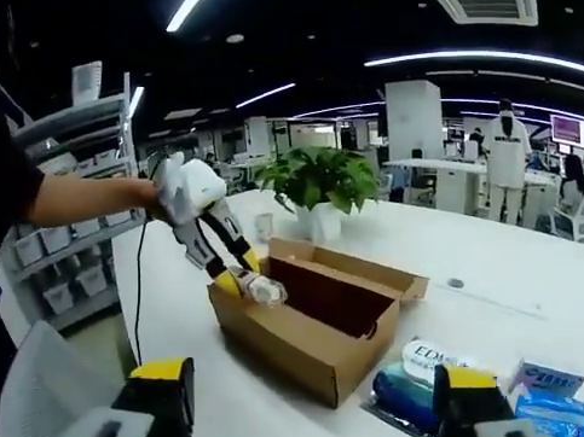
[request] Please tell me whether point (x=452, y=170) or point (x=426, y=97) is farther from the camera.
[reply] point (x=426, y=97)
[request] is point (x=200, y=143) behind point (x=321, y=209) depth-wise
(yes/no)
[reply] yes
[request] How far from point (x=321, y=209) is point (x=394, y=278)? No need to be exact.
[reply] 0.3 metres
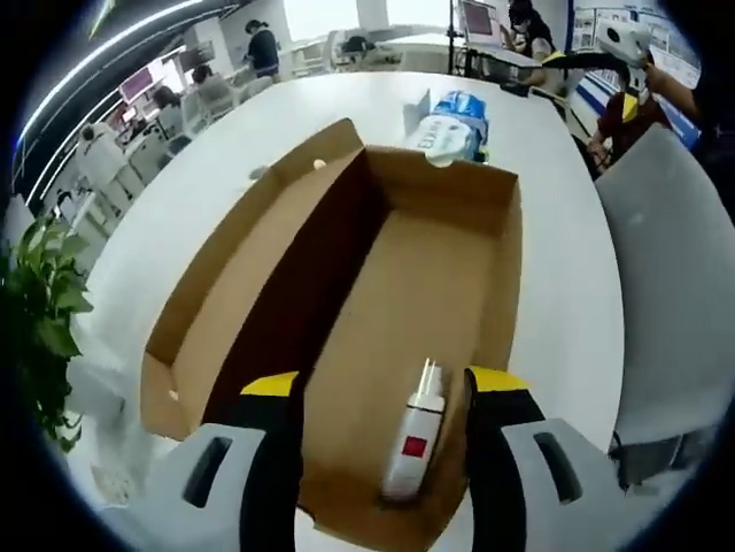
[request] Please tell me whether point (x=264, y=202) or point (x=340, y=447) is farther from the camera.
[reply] point (x=264, y=202)
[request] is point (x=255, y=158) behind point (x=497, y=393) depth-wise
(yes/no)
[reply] yes
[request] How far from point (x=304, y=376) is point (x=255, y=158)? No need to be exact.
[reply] 0.4 metres
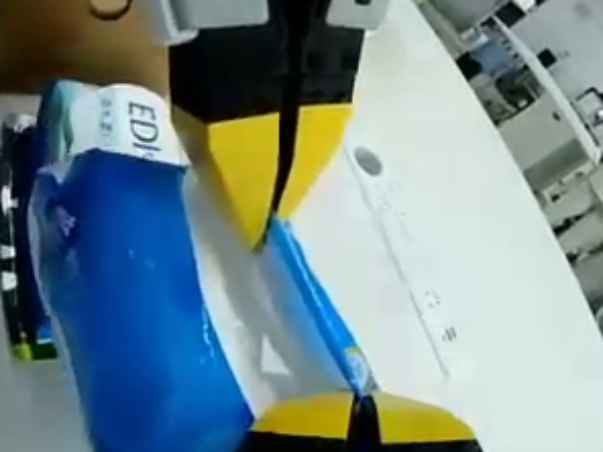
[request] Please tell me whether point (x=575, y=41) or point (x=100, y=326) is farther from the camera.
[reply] point (x=575, y=41)
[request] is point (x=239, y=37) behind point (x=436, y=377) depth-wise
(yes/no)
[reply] no
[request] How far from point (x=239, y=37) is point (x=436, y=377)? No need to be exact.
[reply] 0.4 metres
